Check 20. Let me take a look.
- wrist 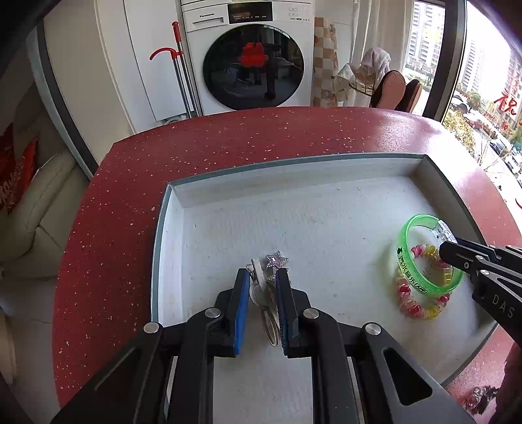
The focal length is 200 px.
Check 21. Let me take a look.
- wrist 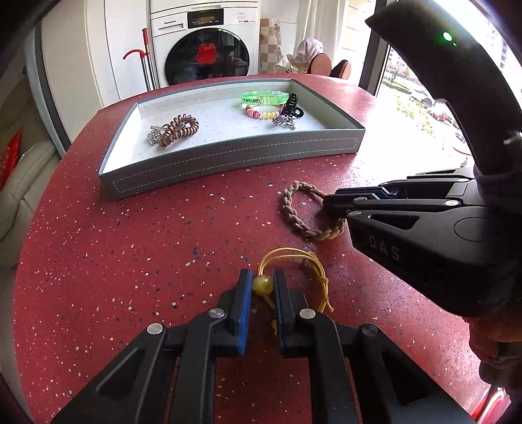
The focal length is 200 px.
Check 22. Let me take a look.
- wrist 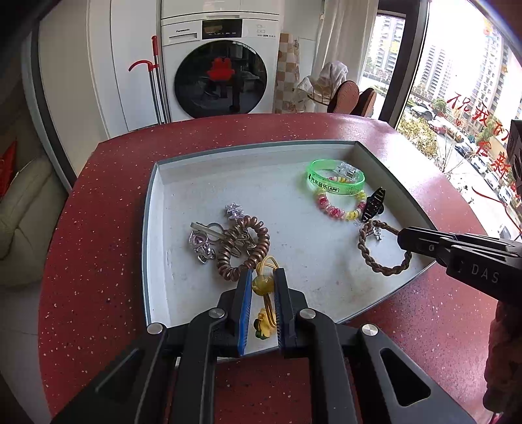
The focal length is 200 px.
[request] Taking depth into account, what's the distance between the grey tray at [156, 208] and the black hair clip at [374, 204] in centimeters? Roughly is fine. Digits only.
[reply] 24
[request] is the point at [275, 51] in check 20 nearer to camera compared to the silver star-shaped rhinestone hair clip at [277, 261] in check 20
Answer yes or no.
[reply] no
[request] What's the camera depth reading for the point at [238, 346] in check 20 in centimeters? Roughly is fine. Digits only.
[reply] 6
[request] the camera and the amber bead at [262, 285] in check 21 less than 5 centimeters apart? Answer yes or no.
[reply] no
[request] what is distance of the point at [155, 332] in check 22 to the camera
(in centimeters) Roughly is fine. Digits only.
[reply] 6
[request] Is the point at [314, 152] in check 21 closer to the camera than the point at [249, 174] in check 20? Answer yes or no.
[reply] no
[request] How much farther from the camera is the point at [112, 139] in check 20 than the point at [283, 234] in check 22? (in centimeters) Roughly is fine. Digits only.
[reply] 43
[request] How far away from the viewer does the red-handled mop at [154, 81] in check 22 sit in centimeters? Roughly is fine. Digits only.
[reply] 58
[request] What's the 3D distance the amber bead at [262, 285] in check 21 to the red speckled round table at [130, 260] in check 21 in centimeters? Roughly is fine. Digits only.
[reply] 11
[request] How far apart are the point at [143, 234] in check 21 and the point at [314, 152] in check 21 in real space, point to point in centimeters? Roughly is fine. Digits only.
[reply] 19
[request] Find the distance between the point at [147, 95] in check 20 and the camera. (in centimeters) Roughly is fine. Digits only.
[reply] 75
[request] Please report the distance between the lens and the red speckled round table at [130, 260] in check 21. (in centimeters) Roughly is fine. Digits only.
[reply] 13
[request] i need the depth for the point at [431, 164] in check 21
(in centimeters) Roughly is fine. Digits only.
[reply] 24
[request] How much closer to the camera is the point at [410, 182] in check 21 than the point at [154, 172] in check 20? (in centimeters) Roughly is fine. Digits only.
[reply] 12
